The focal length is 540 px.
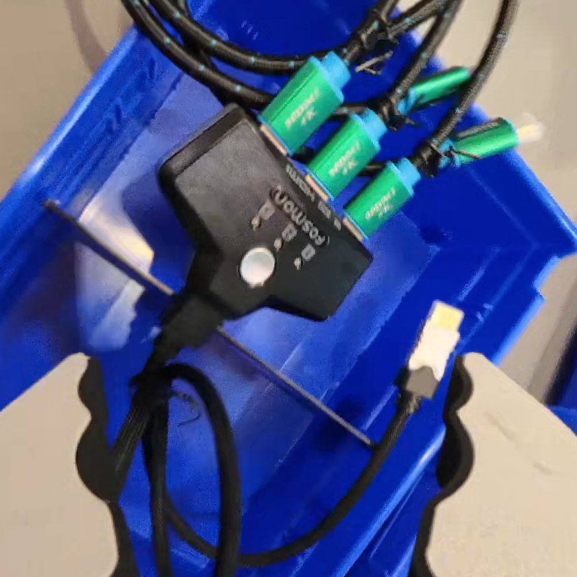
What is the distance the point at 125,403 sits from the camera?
0.31 metres

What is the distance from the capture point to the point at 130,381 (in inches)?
9.51

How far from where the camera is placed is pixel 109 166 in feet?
0.94

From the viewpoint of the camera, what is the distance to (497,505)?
78 millimetres

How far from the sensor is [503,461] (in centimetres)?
8.7

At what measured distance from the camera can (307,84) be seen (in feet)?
0.66

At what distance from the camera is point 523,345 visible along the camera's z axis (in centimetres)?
51.8
